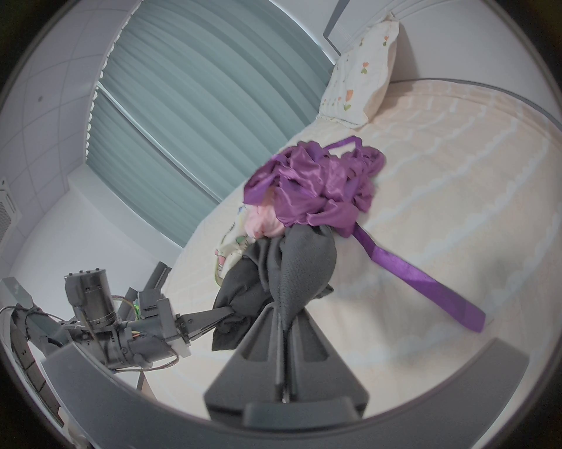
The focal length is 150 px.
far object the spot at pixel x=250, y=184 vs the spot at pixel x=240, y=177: spot at pixel x=240, y=177
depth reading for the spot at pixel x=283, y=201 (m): 0.22
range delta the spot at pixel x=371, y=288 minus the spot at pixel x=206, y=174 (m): -1.45
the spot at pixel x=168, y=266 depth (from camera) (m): 2.25
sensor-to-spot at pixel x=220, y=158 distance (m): 1.46
